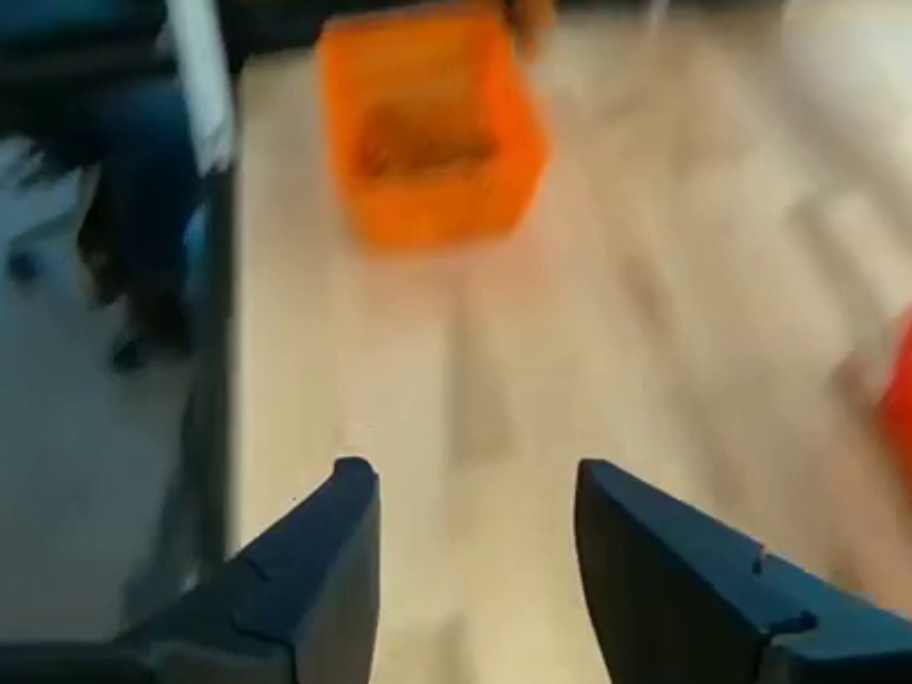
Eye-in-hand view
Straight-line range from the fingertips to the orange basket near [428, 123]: 40.7 cm.
